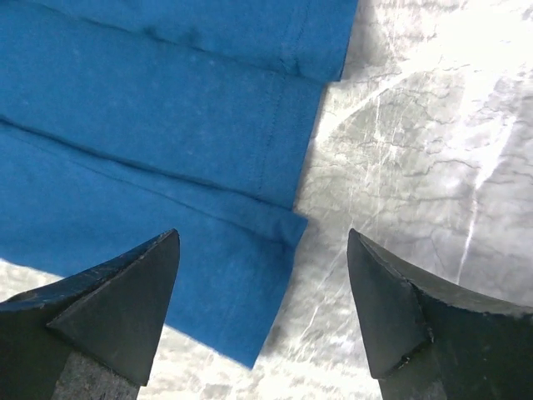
i need the depth for the blue cloth at [136, 135]
Roughly is fine. 18 centimetres
Left or right: which way must the jaws travel to line up with the blue cloth at [136, 135]? left
